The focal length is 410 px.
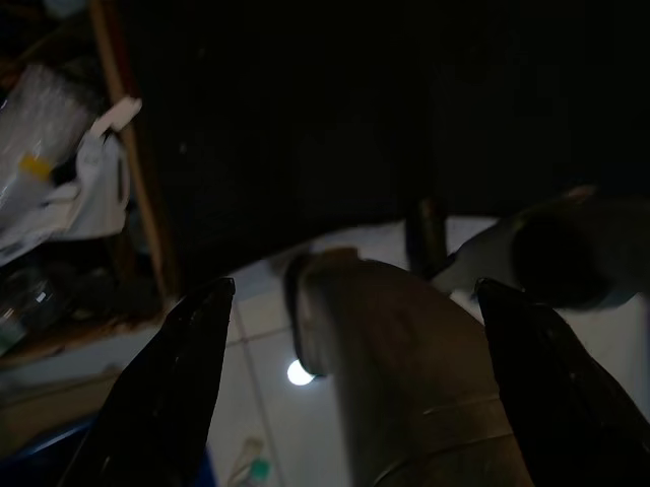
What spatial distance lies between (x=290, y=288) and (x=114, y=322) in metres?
0.26

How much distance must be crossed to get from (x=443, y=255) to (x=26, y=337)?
58.5 centimetres

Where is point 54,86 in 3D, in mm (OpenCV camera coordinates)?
(-294, -171, 436)

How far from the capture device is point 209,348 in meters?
0.09

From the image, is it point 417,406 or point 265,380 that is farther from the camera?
point 265,380

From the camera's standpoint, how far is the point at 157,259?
1.647 feet

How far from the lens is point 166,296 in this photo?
20.40 inches

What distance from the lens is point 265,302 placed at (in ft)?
2.12

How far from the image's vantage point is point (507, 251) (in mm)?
409

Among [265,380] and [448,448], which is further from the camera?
[265,380]

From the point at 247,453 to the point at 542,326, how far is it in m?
0.73

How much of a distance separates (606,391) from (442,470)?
0.06 meters

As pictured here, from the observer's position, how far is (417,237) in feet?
2.17

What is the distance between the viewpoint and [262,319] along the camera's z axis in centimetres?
65.0

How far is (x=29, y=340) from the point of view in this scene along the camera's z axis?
491 mm

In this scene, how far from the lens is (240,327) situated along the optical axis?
0.65 meters

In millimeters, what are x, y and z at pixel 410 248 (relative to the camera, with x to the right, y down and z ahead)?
(141, 6, 671)

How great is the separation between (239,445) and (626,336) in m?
0.78

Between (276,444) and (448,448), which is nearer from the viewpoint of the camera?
(448,448)

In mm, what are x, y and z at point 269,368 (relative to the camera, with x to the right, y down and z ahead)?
(-92, 207, 675)
